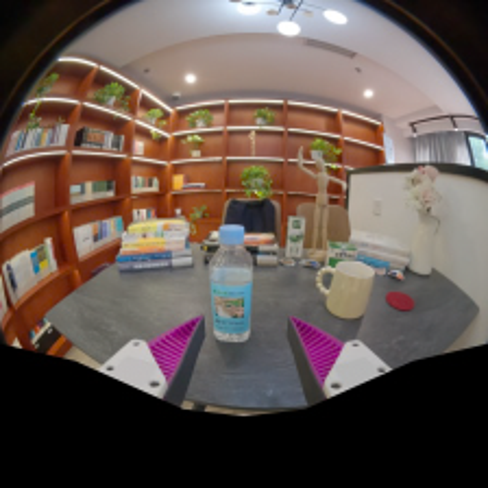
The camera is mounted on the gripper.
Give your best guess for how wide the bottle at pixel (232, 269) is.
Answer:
48 mm
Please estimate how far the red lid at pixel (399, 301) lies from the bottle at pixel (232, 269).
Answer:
396 mm
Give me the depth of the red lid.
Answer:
309 mm
